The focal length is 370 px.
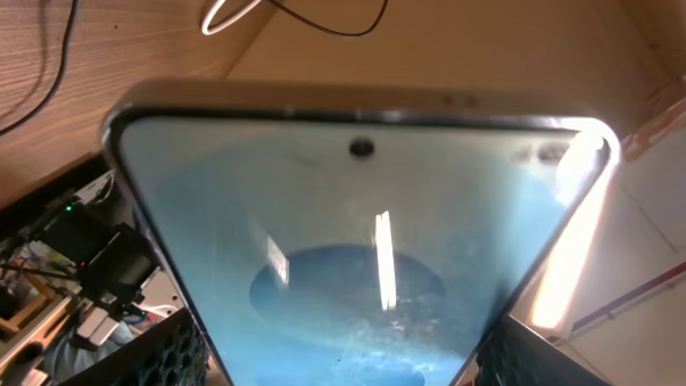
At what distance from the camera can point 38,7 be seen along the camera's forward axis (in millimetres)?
228

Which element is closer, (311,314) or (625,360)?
(311,314)

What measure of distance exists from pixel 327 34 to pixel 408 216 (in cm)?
82.5

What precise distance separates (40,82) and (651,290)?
2.473 m

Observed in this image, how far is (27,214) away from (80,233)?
0.178ft

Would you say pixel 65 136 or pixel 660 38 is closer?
pixel 65 136

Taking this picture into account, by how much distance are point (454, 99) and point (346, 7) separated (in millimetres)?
821

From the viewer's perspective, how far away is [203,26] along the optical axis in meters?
0.478

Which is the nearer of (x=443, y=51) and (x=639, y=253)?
(x=443, y=51)

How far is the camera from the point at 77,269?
44.3 cm

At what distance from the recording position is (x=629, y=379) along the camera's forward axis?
187.4 cm

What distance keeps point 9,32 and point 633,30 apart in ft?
3.177

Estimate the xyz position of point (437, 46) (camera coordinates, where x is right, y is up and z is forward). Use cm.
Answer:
(20.4, 31.6, 79.2)

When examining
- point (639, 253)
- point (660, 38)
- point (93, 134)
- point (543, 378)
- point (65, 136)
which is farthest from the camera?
point (639, 253)

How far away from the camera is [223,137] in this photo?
0.052 m

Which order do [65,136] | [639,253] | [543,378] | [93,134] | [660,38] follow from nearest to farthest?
1. [543,378]
2. [65,136]
3. [93,134]
4. [660,38]
5. [639,253]

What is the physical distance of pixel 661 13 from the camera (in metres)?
0.683

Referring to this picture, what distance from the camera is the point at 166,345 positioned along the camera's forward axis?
0.073m

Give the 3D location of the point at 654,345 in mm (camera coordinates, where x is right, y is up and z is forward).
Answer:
(1570, -768, 1826)

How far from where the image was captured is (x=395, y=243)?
0.066 metres

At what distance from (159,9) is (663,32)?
896 millimetres

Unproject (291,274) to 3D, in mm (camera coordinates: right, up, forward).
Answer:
(-10, -16, 72)

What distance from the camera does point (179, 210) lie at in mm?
61
